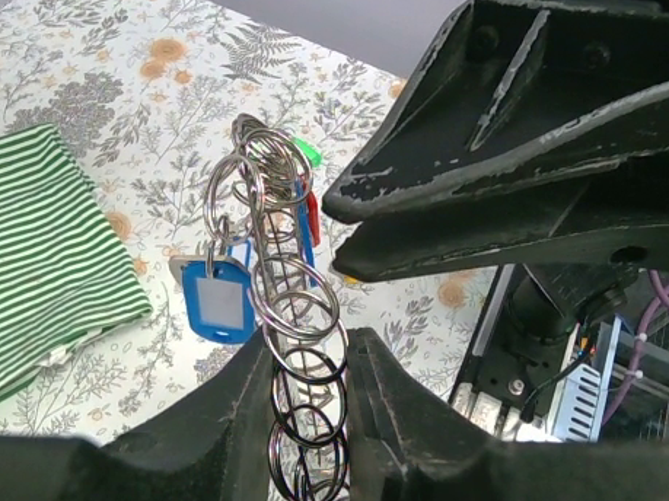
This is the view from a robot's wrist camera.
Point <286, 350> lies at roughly 0.127 meters from the camera.
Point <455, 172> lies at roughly 0.128 meters from the camera.
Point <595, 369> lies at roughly 0.547 meters from the camera.
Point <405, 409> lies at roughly 0.088 meters from the camera.
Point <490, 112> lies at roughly 0.137 meters from the camera.
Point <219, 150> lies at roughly 0.637 meters from the camera.
